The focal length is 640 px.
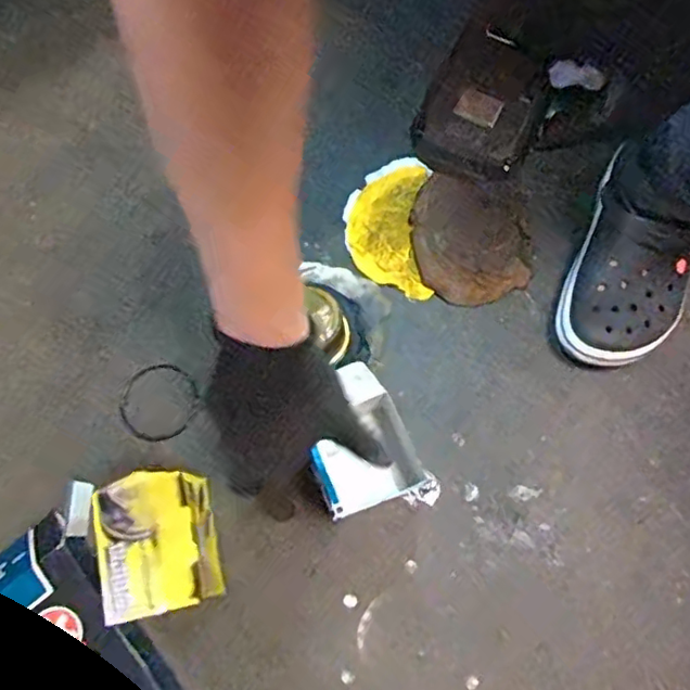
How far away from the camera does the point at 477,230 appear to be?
734mm

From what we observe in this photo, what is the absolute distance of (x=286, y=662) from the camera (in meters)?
0.637

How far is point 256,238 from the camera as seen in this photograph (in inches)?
13.62

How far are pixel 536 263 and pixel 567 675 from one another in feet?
1.432

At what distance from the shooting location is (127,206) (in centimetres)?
78.9

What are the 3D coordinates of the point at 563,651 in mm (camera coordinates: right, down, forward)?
(219, 307, 645)

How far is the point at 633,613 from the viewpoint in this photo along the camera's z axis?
656 millimetres

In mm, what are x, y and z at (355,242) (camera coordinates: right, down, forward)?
(12, -123, 770)

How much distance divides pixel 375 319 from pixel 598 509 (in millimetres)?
312

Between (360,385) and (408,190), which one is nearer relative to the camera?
(360,385)

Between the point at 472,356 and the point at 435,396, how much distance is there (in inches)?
2.54

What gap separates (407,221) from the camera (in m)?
0.772

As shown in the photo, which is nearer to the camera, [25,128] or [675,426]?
[675,426]

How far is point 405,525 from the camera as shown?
0.682 metres

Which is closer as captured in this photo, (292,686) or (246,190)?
(246,190)

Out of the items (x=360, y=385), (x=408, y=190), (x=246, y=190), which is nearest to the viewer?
(x=246, y=190)

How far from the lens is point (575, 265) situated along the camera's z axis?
727mm

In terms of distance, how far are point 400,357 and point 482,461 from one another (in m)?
0.146

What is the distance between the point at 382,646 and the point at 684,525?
0.341m

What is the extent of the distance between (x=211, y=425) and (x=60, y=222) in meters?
0.317

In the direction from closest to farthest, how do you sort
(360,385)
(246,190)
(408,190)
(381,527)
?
(246,190) → (360,385) → (381,527) → (408,190)

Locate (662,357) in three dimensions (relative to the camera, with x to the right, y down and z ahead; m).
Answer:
(0.361, 0.014, 0.732)

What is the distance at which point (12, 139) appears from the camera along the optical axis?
0.811 meters
